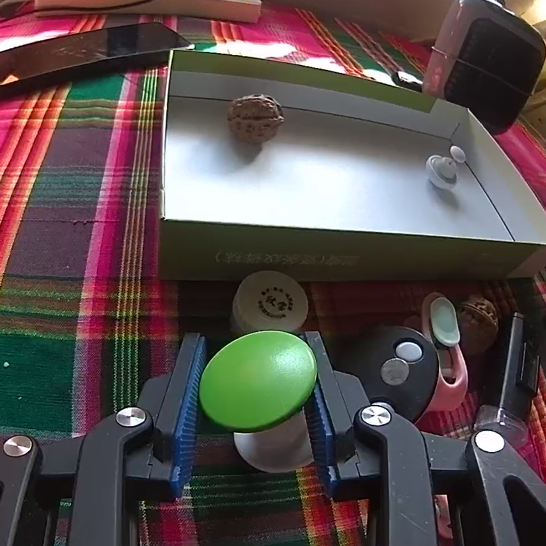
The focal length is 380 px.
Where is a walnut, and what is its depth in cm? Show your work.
Location: (255, 118)
Edge pixels: (229, 125), (283, 114)
Apparent size = sqrt((283 - 229)^2 + (125 - 114)^2) = 55 px
Actual size: about 3.1 cm
Distance from the camera = focal length * actual size / apparent size = 380 * 3.1 / 55 = 21.4 cm
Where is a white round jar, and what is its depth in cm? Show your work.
Location: (270, 304)
Edge pixels: (232, 303), (307, 299)
Apparent size = sqrt((307 - 232)^2 + (303 - 299)^2) = 75 px
Actual size: about 2.8 cm
Distance from the camera = focal length * actual size / apparent size = 380 * 2.8 / 75 = 14.2 cm
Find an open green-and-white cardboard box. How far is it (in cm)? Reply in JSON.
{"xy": [344, 252], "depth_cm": 15.0}
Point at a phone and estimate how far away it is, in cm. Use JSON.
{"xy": [89, 51], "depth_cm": 24.2}
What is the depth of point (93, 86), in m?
0.230
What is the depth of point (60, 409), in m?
0.111
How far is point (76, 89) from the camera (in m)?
0.225
